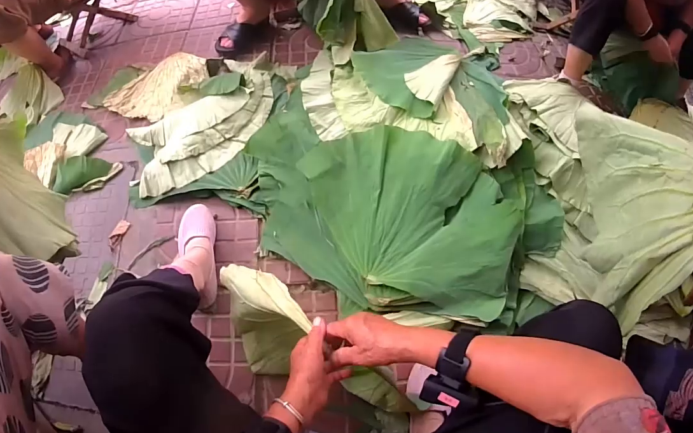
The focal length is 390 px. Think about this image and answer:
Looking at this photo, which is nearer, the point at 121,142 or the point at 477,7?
the point at 121,142

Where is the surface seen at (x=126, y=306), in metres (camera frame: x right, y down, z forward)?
(-0.213, 0.089, 0.332)

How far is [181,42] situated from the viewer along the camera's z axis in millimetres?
1118

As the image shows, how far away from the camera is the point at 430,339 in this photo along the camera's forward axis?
0.407 metres

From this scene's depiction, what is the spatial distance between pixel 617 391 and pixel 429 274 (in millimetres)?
462

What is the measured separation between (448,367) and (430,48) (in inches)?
31.27

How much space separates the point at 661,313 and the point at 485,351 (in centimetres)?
74.6

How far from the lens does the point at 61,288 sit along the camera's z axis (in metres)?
0.479

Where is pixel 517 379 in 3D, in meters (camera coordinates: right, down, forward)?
(0.169, 0.158, 0.333)

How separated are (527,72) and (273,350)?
109.9cm

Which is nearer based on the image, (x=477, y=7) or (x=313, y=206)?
(x=313, y=206)

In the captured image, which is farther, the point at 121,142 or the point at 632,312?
the point at 121,142

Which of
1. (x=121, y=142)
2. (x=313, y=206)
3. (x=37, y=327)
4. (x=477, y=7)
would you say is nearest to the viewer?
(x=37, y=327)

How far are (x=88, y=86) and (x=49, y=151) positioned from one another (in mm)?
288

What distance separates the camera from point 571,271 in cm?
71.2

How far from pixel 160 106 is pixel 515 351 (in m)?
1.022

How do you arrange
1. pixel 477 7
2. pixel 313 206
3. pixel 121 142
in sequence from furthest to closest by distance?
1. pixel 477 7
2. pixel 121 142
3. pixel 313 206

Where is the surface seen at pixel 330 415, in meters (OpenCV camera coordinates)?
(-0.026, 0.366, 0.652)

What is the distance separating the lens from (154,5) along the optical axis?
121.2 cm

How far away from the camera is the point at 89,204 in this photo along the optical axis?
2.726 feet

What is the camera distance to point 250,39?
111.1cm

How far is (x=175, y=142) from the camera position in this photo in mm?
846

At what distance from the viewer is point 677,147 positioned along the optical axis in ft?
1.261
